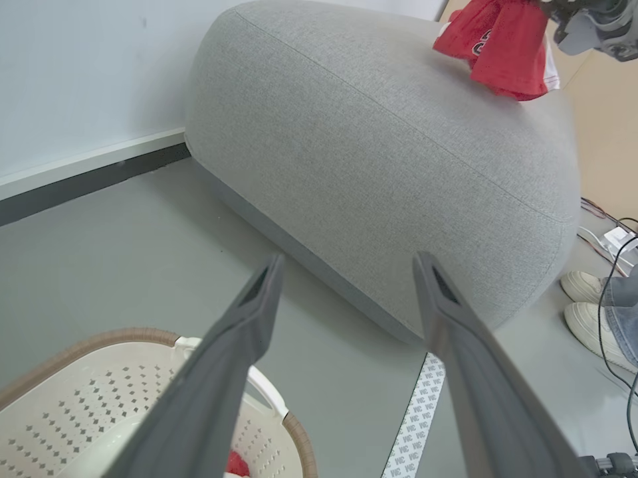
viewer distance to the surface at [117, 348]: 28.3 centimetres
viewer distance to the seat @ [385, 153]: 35.9 centimetres
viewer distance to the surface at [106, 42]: 41.9 centimetres
